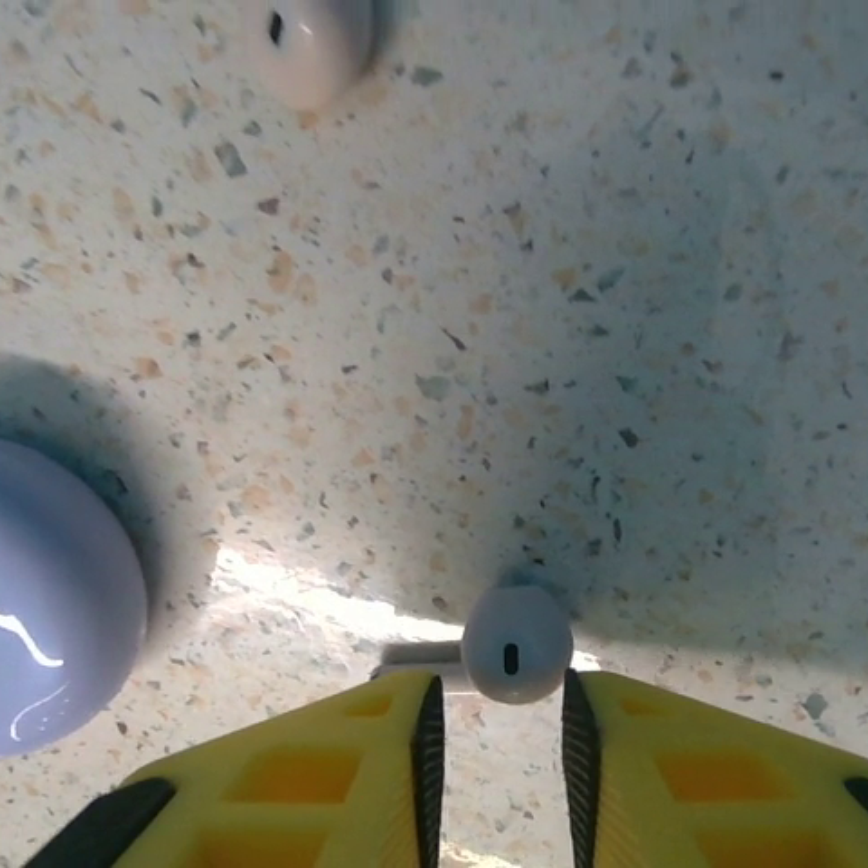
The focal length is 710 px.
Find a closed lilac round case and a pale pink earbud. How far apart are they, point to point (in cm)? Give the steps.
Closed lilac round case: pixel (11, 606), depth ≈ 9.4 cm
Pale pink earbud: pixel (313, 40), depth ≈ 7.8 cm
Offset across the image ≈ 8.0 cm
Depth offset = 9.4 - 7.8 = 1.6 cm
Straight-line distance = √(offset across the image² + depth offset²) = √(8.0² + 1.6²) = 8.2 cm
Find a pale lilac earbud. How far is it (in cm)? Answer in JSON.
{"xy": [516, 642], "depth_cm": 9.6}
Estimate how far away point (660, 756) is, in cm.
6.8
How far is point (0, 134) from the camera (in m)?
0.097
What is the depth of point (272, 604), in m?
0.111
